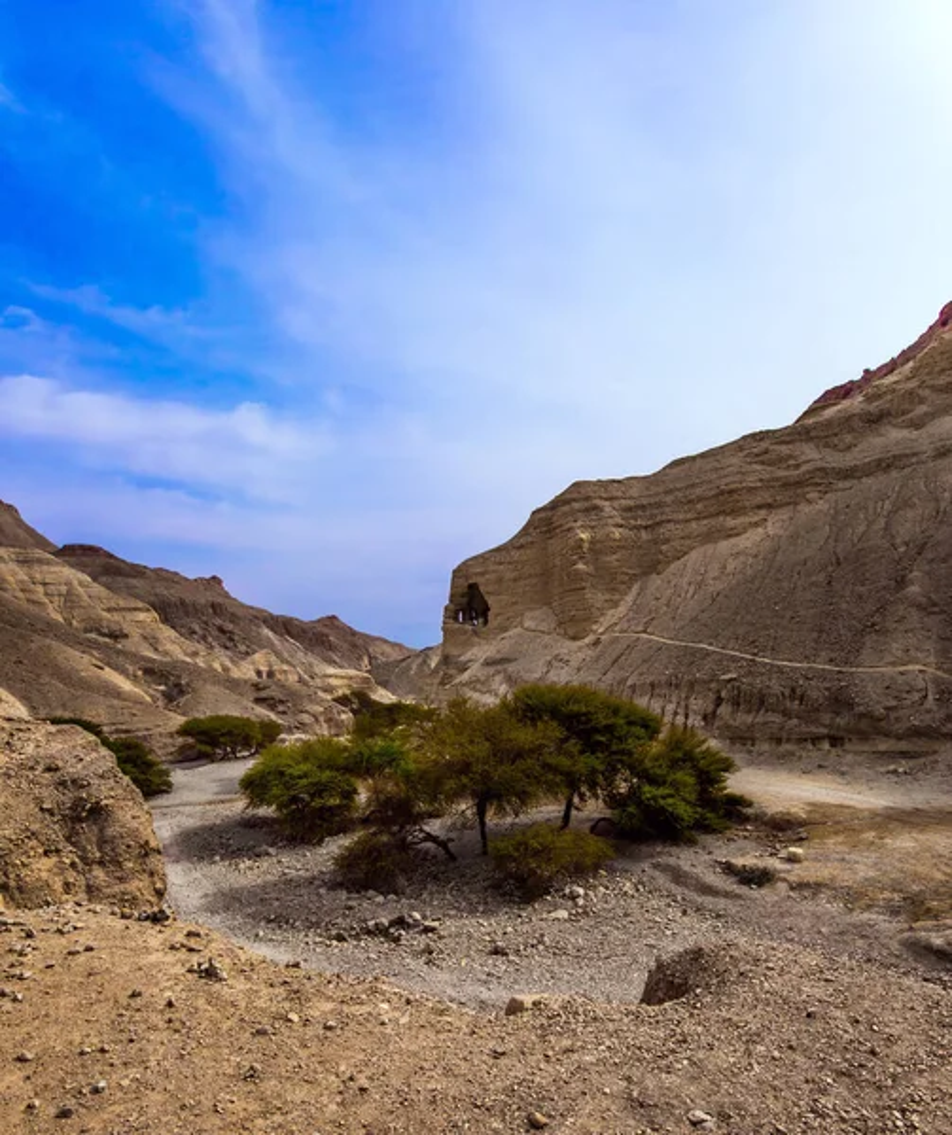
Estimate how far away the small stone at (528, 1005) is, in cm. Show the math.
Edge pixels: (504, 1008), (547, 999)
Real span ≈ 39.6 cm
Span in pixels = √((547 − 504)² + (1008 − 999)²) = 44 px
Focal length ≈ 740 px
Distance from the camera = focal length × real span / span in pixels = 740 × 39.6 / 44 = 666.0 cm
